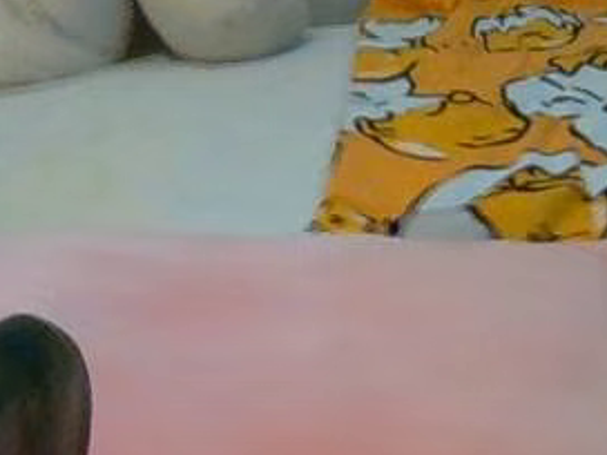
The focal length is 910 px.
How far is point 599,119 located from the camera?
743mm

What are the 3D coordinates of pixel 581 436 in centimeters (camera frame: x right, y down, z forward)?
(6.7, 5.1, 21.8)

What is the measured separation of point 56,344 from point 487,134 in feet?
2.218

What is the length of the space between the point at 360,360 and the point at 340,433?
28 millimetres

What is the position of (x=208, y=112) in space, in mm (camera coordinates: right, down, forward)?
(-98, -114, 934)

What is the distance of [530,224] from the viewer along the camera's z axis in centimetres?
56.6

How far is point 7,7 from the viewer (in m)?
1.155

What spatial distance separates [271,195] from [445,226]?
0.178 meters

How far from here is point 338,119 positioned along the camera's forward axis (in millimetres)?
854

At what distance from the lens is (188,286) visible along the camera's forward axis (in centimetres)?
26.7

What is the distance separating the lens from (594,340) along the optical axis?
26.2 centimetres

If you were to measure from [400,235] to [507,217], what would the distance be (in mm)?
69

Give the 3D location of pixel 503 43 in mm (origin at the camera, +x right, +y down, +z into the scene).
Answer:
(215, -197, 997)

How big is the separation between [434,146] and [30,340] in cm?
66.4

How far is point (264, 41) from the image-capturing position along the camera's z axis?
110.5 centimetres

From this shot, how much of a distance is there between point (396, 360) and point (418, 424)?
0.025 metres

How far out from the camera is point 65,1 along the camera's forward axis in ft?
3.724

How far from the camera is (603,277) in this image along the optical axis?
0.307m
